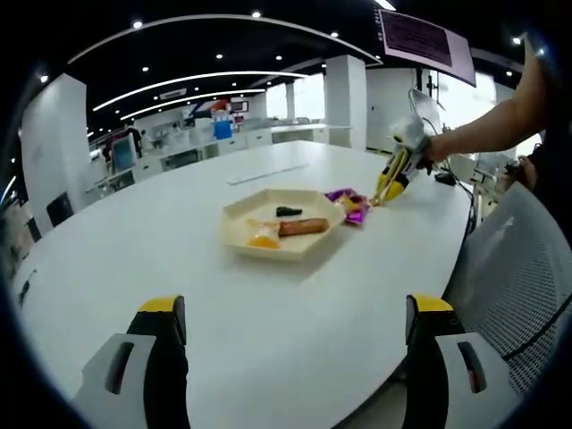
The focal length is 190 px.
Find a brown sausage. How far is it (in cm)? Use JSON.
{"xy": [316, 225], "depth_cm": 31.3}
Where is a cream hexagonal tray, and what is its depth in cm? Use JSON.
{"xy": [259, 206], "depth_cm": 40.0}
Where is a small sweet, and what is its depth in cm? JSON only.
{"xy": [282, 210], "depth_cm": 36.6}
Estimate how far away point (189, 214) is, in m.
0.409
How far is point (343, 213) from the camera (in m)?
0.308
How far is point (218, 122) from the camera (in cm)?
220.3
